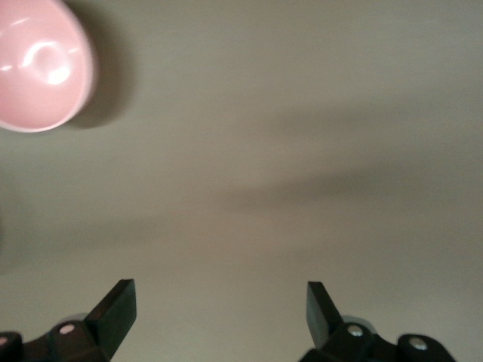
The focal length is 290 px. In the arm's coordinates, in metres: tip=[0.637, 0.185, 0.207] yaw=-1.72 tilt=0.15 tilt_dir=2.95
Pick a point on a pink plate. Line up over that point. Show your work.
Pink plate: at (46, 52)
Where the gripper would land: (234, 183)
Error right in the image: about -0.207 m
Error up in the image: about 0.157 m
Image right, in the arm's axes = (cos(yaw), sin(yaw)) = (cos(-1.72), sin(-1.72)) = (-0.149, -0.989)
Image up, in the arm's axes = (-sin(yaw), cos(yaw)) = (0.989, -0.149)
Move = error right * image right + error up * image up = -0.207 * (-0.149, -0.989) + 0.157 * (0.989, -0.149) = (0.186, 0.181) m
New position = tip + move = (0.637, 0.185) + (0.186, 0.181) = (0.823, 0.366) m
Length of the move = sqrt(0.186^2 + 0.181^2) = 0.260 m
Lined up before the move (within 0.02 m)? 0.260 >= 0.02, so no
